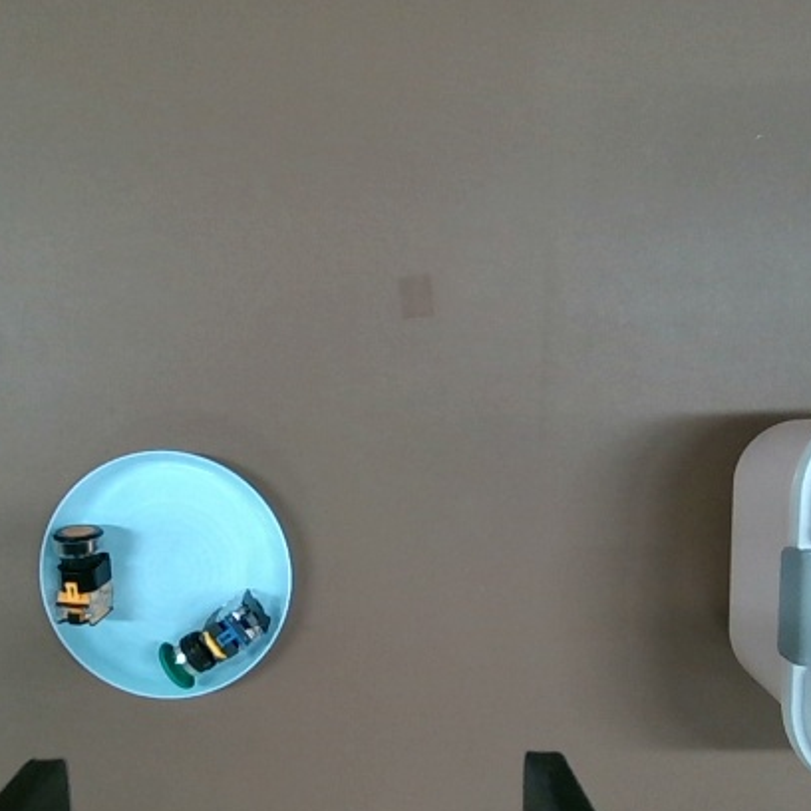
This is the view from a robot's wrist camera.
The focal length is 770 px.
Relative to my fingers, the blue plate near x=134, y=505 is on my left.
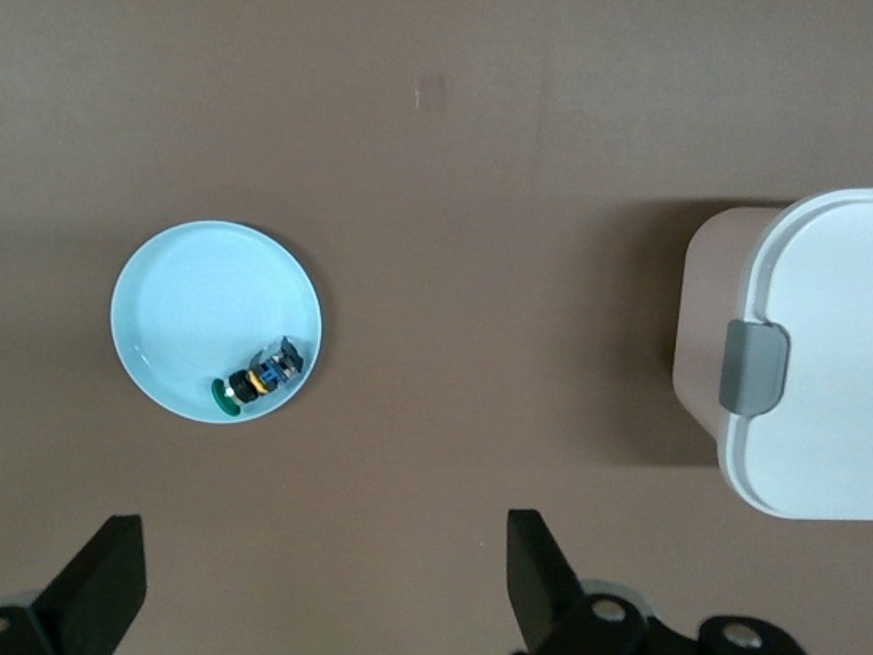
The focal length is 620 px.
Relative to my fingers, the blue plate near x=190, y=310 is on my left.
